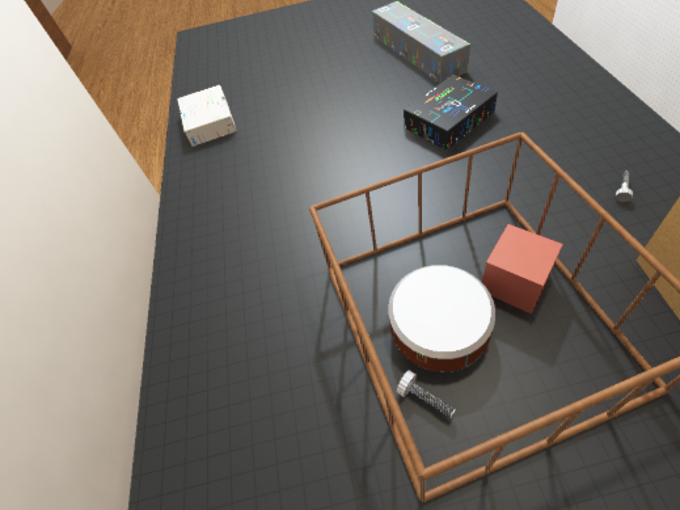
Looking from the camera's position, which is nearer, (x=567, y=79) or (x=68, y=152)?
(x=567, y=79)

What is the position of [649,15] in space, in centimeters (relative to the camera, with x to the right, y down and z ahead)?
(52.0, -40.2, 68.3)

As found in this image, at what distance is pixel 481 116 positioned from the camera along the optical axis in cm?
50.8

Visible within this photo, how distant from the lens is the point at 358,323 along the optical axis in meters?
0.281

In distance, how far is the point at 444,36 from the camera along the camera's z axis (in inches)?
22.47

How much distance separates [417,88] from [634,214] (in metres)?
0.315

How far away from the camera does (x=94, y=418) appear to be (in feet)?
2.175

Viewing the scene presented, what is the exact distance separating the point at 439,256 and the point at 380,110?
24.9 centimetres

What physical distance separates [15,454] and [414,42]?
71.7 cm

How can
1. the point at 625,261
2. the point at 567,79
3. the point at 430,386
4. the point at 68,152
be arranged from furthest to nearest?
1. the point at 68,152
2. the point at 567,79
3. the point at 625,261
4. the point at 430,386

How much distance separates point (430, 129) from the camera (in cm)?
49.5

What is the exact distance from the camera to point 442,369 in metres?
0.337

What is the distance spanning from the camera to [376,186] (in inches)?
13.88

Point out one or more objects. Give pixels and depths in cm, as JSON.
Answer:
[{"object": "bolt", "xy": [422, 393], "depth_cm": 32.7}, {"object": "block", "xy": [520, 268], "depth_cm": 33.9}, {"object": "box", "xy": [206, 116], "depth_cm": 56.8}]

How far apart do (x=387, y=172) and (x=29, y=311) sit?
50.7 cm

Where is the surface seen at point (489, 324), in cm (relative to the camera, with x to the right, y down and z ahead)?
(11.6, 5.3, 32.8)

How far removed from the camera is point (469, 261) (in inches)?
15.88
